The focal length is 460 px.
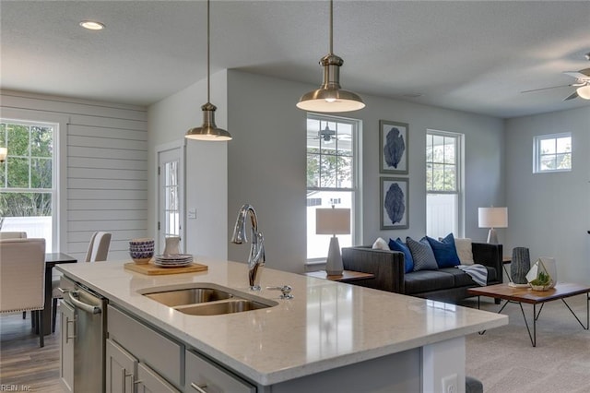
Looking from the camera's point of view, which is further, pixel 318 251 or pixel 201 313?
pixel 318 251

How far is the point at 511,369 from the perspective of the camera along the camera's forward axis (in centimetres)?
350

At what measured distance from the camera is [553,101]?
249 inches

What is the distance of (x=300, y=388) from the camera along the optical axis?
116 centimetres

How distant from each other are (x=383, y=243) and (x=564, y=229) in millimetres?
3255

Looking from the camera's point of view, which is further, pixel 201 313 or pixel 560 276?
pixel 560 276

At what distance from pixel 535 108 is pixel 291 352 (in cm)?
681

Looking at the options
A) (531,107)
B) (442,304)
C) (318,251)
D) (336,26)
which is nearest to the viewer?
(442,304)

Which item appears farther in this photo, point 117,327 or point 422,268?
point 422,268

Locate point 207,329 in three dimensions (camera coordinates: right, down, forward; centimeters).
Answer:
(-26, 40, 139)

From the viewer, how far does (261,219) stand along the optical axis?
5.00m

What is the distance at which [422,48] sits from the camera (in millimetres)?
4133

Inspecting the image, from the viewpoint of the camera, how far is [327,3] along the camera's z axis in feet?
10.4

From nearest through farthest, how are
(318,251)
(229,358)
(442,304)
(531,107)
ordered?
(229,358)
(442,304)
(318,251)
(531,107)

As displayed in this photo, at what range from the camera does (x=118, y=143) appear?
21.0 feet

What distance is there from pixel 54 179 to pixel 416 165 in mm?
4822

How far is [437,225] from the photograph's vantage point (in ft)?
22.4

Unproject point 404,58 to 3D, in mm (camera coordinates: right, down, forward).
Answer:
(1042, -1314, 4426)

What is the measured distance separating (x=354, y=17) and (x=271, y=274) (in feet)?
6.75

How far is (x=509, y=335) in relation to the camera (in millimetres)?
4418

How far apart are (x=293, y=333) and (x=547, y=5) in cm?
314

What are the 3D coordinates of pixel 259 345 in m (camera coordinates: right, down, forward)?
(-0.09, 0.40, 1.24)

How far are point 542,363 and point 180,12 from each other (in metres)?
3.84
